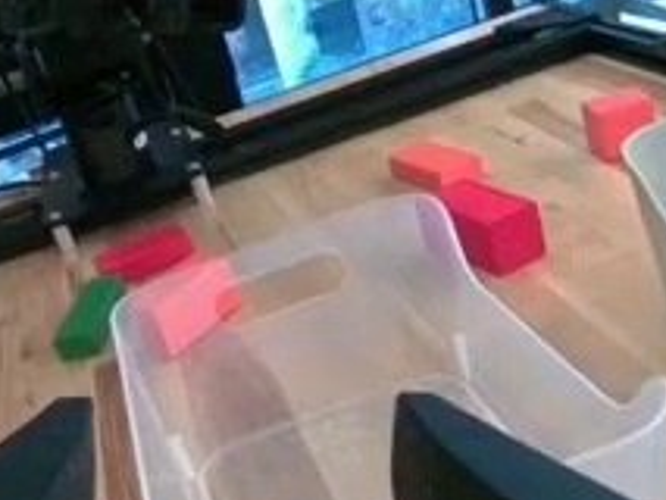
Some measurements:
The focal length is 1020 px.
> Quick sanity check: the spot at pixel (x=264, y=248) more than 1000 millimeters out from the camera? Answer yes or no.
no
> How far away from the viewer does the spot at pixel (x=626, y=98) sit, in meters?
approximately 0.611 meters
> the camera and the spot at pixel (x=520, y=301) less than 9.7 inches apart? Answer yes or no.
no
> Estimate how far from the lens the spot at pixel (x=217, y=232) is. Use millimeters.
approximately 671 millimeters
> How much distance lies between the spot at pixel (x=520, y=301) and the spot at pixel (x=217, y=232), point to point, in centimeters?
approximately 24.5 centimeters
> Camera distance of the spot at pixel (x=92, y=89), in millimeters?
approximately 705 millimeters
